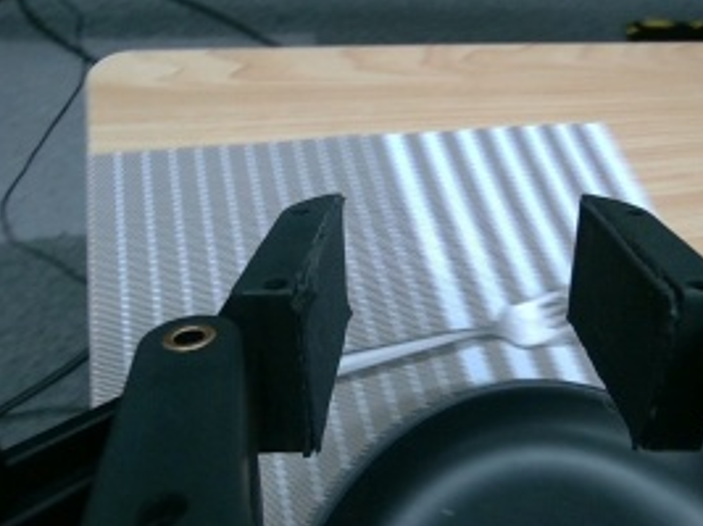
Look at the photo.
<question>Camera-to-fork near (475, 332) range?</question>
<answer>269 millimetres</answer>
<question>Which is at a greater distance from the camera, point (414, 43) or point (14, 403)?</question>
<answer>point (414, 43)</answer>
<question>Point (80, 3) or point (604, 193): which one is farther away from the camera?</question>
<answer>point (80, 3)</answer>
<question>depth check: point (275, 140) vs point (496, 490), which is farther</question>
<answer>point (275, 140)</answer>
